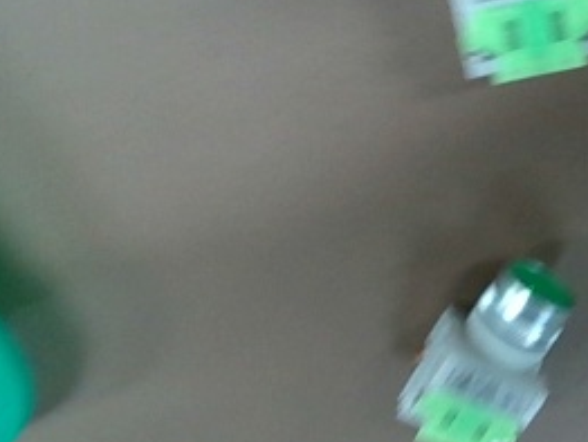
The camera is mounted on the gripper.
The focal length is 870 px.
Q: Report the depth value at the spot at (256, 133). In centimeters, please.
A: 26.6 cm
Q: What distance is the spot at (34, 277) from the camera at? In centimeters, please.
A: 29.7 cm
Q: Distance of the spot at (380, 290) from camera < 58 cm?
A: yep
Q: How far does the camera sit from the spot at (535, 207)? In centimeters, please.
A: 26.6 cm
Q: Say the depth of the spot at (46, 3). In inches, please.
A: 10.1 in
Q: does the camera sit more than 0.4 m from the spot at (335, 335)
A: nope
